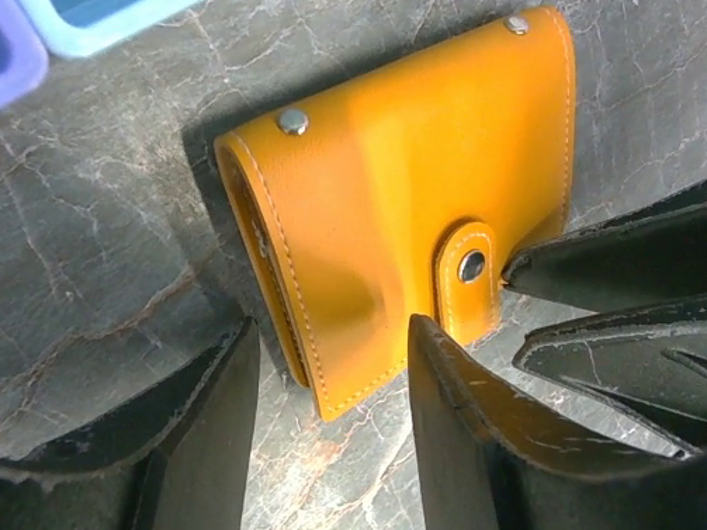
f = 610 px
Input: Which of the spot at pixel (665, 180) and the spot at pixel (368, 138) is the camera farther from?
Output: spot at pixel (665, 180)
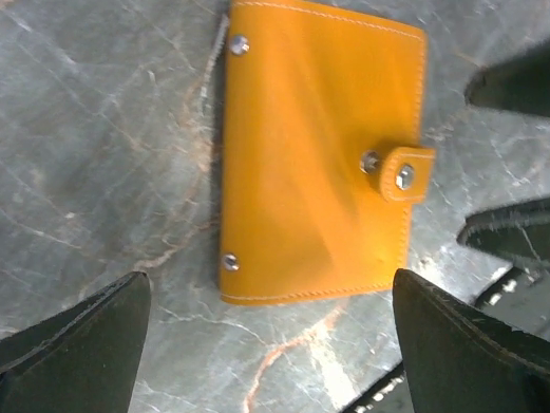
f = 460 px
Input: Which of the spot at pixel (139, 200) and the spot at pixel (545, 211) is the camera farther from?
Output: spot at pixel (139, 200)
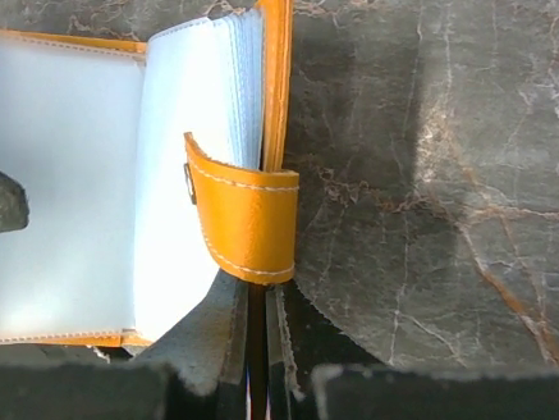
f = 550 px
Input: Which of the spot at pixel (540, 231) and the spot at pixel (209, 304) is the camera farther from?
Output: spot at pixel (540, 231)
